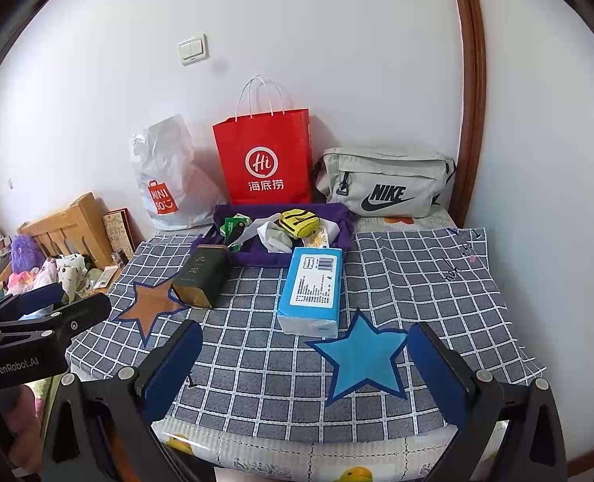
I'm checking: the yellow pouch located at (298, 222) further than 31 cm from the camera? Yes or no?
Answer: yes
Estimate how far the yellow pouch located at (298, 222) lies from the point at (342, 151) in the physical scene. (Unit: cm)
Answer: It's about 22 cm.
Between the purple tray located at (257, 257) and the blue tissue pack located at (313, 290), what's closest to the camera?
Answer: That would be the blue tissue pack.
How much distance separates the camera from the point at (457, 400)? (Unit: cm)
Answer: It's roughly 6 cm from the lens.
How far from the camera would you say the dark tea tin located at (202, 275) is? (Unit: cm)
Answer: Around 42 cm.
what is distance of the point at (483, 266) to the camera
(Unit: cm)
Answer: Its depth is about 43 cm.
